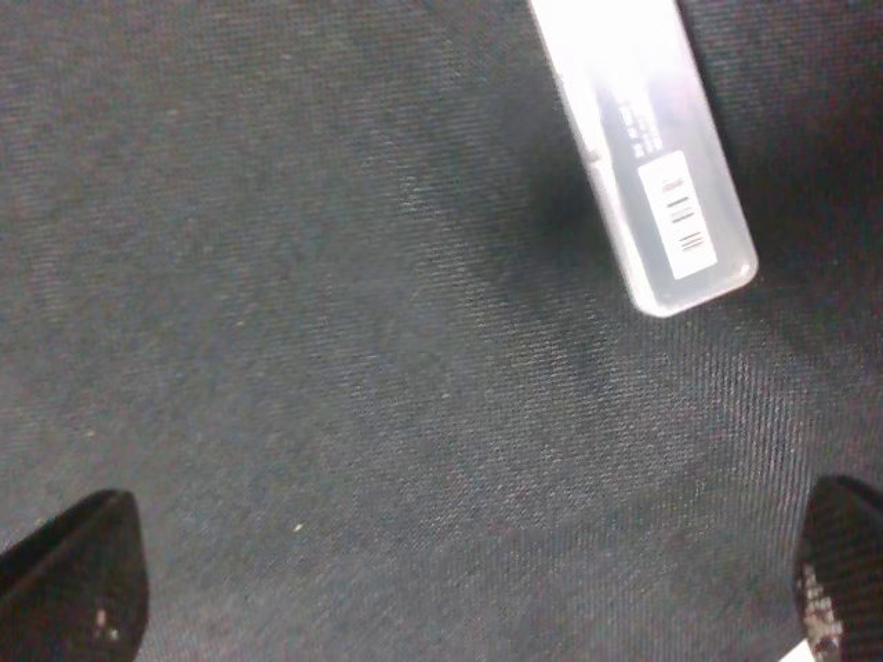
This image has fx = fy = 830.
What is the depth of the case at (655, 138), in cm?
22.7
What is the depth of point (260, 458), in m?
0.258
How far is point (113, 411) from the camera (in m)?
0.251
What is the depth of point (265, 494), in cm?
26.1
